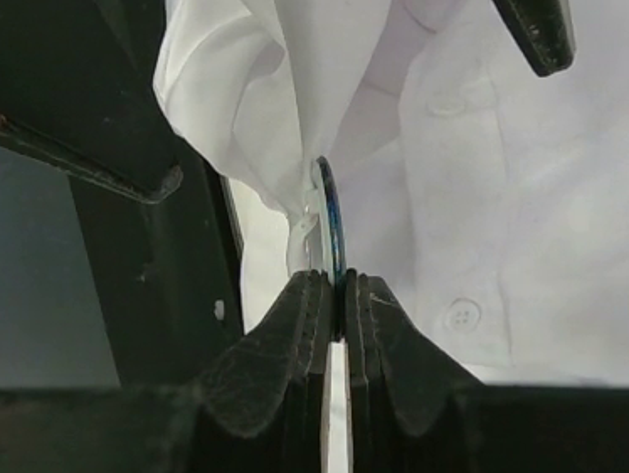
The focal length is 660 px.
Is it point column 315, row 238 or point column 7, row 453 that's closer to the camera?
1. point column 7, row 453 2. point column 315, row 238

1.

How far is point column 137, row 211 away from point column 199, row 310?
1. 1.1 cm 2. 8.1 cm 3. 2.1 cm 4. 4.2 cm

2.

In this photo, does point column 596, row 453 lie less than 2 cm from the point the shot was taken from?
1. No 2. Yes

1.

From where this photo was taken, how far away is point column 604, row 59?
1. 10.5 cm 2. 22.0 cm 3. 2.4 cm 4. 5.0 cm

2.

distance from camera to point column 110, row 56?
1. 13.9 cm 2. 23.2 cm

1.

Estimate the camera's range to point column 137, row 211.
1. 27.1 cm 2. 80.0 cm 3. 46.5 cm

3.

